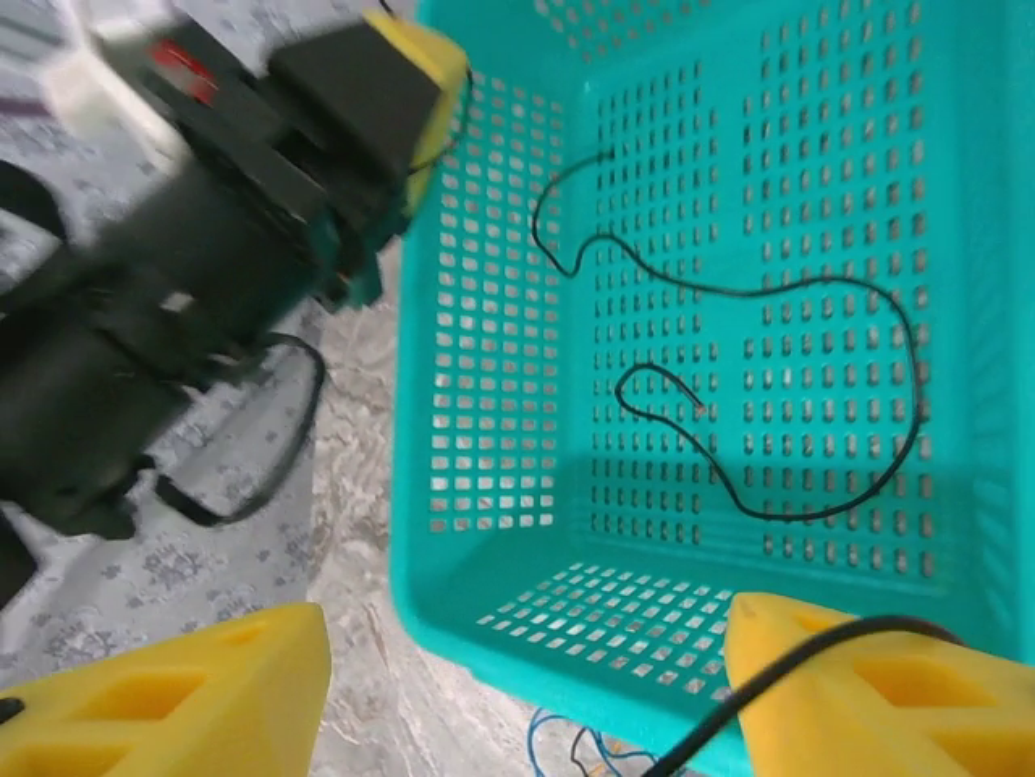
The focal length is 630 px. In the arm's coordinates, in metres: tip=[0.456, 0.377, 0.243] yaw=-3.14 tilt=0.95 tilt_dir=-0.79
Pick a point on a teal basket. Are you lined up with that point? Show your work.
Teal basket: at (793, 138)
Where the gripper would land if lowered vertically: (919, 542)
Error right in the image ≈ -0.029 m
Error up in the image ≈ 0.183 m
Image right, in the arm's axes = (cos(yaw), sin(yaw)) = (cos(-3.14), sin(-3.14)) = (-1.000, -0.002)
Image up, in the arm's axes = (-sin(yaw), cos(yaw)) = (0.002, -1.000)
Move = error right * image right + error up * image up = -0.029 * (-1.000, -0.002) + 0.183 * (0.002, -1.000) = (0.029, -0.183) m
New position = tip + move = (0.456, 0.377) + (0.029, -0.183) = (0.485, 0.194) m
Distance to move = sqrt(0.029^2 + (-0.183)^2) = 0.185 m
Lined up (within 0.02 m)? 0.185 >= 0.02, so no
